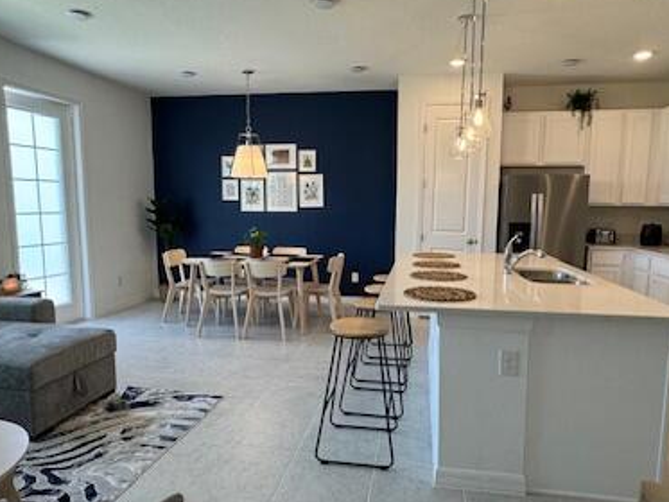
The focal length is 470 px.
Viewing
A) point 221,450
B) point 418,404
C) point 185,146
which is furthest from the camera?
point 185,146

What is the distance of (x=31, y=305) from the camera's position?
3370 millimetres

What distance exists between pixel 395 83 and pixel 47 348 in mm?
4448

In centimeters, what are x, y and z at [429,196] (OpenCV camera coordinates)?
(106, -60, 515)

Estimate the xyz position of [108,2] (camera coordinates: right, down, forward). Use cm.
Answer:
(-155, -171, 331)

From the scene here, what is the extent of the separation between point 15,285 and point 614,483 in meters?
4.44

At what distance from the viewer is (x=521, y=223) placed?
15.8 feet

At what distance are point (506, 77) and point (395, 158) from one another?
60.6 inches

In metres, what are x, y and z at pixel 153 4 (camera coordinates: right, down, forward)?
(-1.25, -1.71, 3.33)

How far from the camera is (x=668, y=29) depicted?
355cm

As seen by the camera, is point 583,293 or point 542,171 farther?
point 542,171

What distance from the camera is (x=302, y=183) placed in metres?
6.08

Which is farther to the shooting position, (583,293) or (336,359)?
(336,359)

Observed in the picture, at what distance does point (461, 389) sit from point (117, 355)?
3.16m

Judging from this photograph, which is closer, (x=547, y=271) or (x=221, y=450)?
(x=221, y=450)

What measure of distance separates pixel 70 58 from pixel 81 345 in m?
3.21

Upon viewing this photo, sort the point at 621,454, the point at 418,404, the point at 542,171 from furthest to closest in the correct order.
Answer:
1. the point at 542,171
2. the point at 418,404
3. the point at 621,454

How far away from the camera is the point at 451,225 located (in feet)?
16.9

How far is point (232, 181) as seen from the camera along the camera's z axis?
6.28 m

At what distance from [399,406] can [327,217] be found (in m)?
3.40

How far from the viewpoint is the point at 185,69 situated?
16.2ft

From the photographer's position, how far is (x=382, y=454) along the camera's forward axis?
245 cm

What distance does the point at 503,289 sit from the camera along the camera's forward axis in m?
2.42
